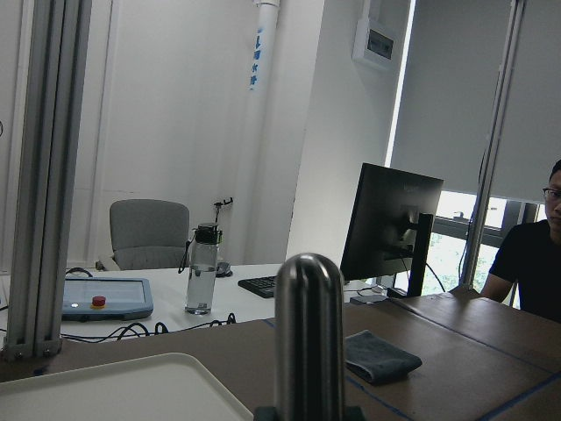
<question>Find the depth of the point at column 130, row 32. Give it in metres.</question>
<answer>2.41</answer>
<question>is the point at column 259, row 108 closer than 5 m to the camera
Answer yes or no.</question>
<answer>yes</answer>
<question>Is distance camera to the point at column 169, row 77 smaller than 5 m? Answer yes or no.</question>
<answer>yes</answer>
